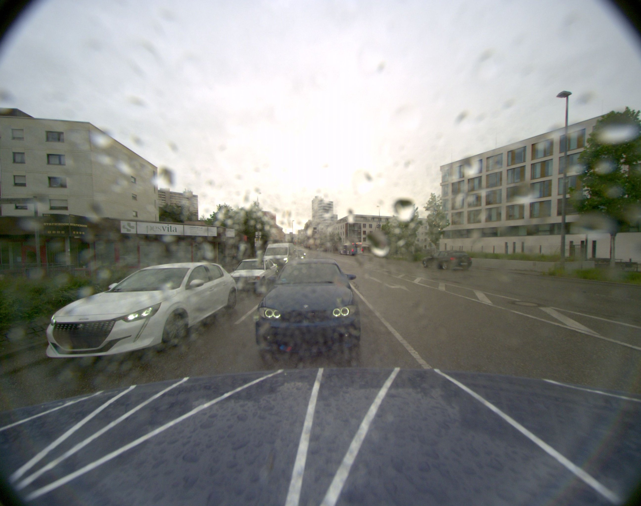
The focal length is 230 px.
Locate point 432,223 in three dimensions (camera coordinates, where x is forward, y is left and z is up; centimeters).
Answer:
(2402, -1186, 342)

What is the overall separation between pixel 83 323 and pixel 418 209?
103ft

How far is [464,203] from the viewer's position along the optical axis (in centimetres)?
4748

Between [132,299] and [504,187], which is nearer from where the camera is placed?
[132,299]

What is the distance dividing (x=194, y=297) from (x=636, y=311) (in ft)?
35.5

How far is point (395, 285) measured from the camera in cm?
1051

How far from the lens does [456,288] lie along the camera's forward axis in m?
9.52

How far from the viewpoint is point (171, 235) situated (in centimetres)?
1715

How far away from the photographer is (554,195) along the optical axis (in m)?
35.9

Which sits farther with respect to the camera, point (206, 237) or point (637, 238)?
point (637, 238)

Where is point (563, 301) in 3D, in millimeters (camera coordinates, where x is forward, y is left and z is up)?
(6974, -7493, -1411)

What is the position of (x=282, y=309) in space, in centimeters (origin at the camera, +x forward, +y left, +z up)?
(352, 62, -85)

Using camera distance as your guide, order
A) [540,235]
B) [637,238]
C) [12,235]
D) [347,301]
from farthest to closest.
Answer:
[540,235] → [637,238] → [12,235] → [347,301]

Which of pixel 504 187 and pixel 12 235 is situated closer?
pixel 12 235

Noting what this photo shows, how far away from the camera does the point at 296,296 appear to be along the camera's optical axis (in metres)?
4.07

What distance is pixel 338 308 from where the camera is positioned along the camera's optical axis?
11.8 feet

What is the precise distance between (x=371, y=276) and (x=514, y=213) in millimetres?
41841

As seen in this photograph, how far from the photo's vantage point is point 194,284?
478 cm

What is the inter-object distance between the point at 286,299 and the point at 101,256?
18.6 meters

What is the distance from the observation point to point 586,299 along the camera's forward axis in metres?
7.13

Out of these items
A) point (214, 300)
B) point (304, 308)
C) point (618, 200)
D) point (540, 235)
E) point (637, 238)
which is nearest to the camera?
point (304, 308)

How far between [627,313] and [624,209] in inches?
324

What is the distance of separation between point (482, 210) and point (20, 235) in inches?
2328
